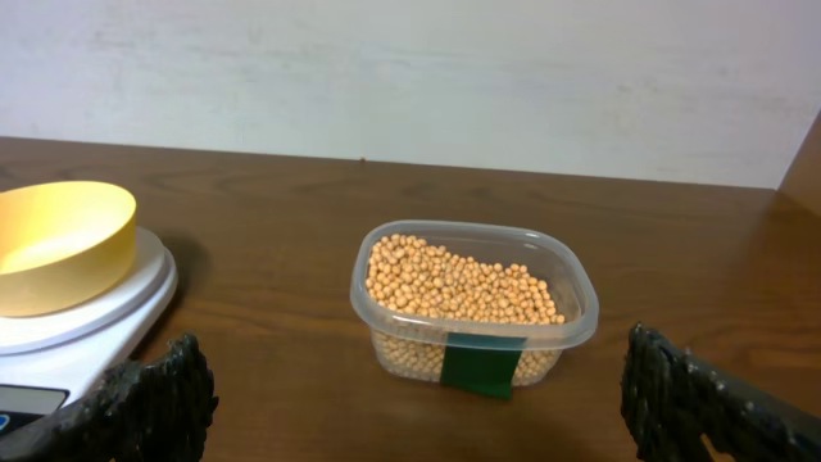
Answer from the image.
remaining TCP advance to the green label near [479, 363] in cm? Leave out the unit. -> 13.2
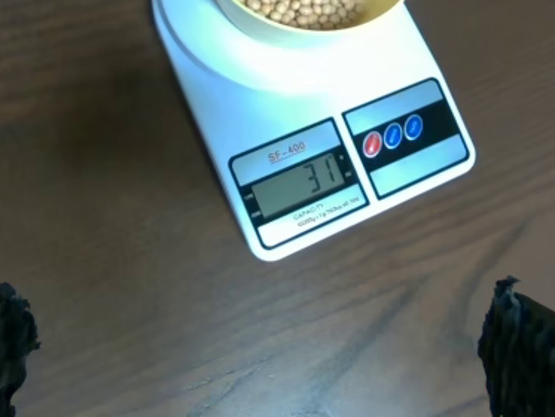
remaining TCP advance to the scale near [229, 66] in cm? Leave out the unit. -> 19.2
